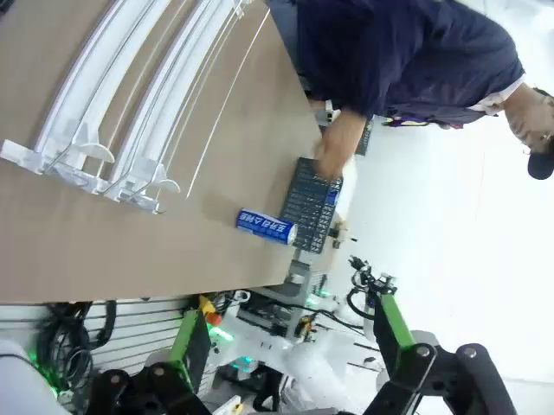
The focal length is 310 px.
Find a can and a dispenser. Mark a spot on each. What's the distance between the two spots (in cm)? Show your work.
Can: pixel (266, 226), depth ≈ 70.9 cm
Dispenser: pixel (154, 103), depth ≈ 37.2 cm
Gap in the image plane ≈ 22.1 cm
Depth gap = 70.9 − 37.2 = 33.7 cm
Total distance = √(gap in the image plane² + depth gap²) = √(22.1² + 33.7²) = 40.3 cm
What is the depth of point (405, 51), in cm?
59.4
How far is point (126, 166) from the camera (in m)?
0.360
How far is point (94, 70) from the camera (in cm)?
27.0
